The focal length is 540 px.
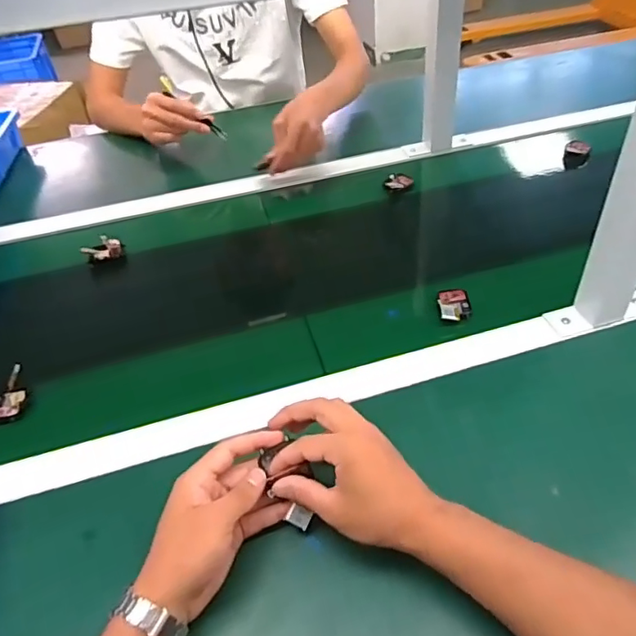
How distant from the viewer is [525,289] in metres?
0.762

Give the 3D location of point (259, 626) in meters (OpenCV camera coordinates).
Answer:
(-0.041, 0.224, 0.408)

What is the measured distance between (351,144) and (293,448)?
2.401 ft

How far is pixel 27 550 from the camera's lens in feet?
1.544

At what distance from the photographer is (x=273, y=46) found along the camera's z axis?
1.014 meters

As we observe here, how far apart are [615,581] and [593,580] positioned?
1.4 cm

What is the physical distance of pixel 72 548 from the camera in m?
0.470

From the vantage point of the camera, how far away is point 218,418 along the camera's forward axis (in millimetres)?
552

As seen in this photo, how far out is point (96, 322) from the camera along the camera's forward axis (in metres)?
0.790

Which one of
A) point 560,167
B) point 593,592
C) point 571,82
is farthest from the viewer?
point 571,82

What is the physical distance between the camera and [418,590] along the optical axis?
16.13 inches

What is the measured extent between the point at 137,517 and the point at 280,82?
2.833 ft

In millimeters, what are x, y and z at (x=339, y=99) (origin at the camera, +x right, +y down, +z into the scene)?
(38, -366, 872)

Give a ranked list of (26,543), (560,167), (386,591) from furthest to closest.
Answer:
1. (560,167)
2. (26,543)
3. (386,591)

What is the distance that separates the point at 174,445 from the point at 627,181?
0.490 metres

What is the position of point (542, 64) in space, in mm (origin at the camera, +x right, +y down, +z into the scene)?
(589, -667, 1332)

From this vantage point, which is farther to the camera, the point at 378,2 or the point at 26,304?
the point at 378,2

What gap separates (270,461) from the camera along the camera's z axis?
0.443m

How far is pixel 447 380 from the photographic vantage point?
1.794 feet

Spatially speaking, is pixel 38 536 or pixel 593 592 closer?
pixel 593 592

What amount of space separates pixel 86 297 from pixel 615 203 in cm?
67.9

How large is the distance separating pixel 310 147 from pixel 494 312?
367 mm

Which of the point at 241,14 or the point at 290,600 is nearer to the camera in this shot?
the point at 290,600
